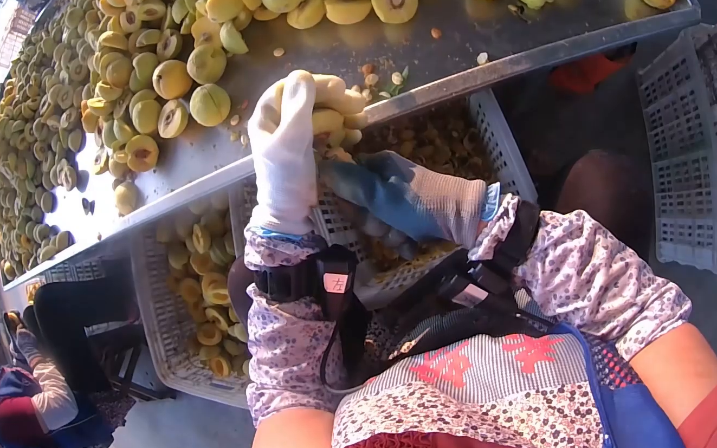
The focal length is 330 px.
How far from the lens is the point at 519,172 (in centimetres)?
44.6

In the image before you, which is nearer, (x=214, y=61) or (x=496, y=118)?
(x=214, y=61)

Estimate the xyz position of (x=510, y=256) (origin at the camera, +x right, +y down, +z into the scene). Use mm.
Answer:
(122, 29, 250)

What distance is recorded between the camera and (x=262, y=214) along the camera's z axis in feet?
0.943

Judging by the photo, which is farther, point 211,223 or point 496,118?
point 211,223

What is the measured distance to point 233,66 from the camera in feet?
1.404

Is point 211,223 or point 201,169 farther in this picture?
point 211,223

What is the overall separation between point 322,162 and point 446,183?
0.105m

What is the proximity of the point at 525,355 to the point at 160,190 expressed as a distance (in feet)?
1.758

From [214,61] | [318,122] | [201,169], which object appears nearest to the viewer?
[318,122]

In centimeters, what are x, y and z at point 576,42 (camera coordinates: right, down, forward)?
(23.2, -18.4, 25.8)

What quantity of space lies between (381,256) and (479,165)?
28.1cm

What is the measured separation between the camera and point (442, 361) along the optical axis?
26.6 cm

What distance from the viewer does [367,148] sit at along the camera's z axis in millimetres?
665

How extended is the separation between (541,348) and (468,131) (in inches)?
19.36

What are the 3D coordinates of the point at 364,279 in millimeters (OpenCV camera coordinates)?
(12, 108, 638)

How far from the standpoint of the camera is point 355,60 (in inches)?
14.89

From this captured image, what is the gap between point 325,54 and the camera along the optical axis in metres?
0.388

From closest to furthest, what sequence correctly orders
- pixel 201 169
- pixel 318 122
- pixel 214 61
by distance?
pixel 318 122 → pixel 214 61 → pixel 201 169

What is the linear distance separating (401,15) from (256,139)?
9.21 inches

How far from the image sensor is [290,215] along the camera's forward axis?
28.5cm

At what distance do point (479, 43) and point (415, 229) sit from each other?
0.245 m

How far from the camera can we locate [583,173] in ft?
0.912
